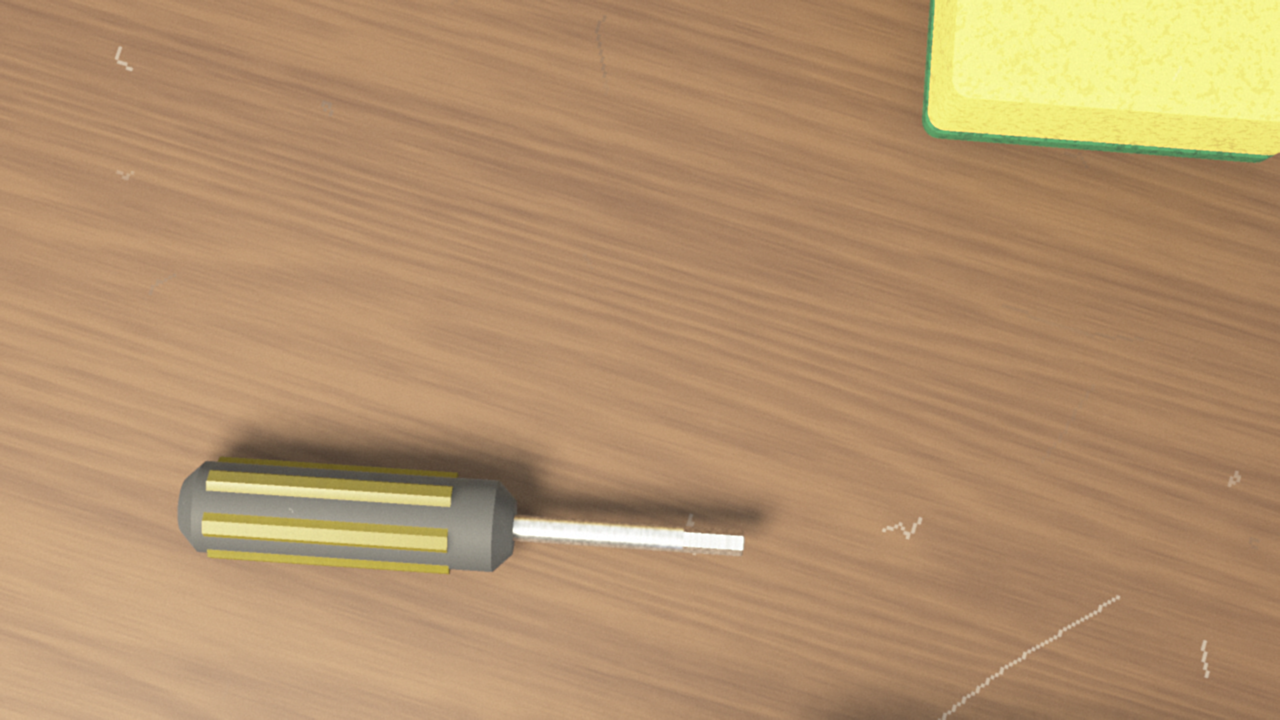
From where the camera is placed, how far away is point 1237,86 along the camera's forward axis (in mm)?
273

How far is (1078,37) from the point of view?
27.4 cm

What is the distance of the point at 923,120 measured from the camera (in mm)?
304

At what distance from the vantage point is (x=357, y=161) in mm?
306

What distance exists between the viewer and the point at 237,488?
0.286 m

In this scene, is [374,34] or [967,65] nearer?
[967,65]

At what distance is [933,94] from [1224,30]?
47 mm

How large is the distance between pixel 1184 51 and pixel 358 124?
136 mm

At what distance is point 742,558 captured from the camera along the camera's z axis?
0.300 m

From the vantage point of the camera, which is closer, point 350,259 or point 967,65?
point 967,65

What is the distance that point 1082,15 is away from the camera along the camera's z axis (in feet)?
0.899

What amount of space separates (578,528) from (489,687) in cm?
3.2

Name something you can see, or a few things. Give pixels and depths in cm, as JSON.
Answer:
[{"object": "screwdriver", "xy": [391, 519], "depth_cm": 28.5}]

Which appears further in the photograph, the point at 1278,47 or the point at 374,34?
the point at 374,34

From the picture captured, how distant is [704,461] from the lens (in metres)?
0.302

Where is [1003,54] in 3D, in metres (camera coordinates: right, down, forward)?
(0.056, -0.047, 0.273)

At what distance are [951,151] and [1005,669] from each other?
8.8 centimetres

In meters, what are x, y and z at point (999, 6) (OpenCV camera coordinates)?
(0.055, -0.054, 0.274)
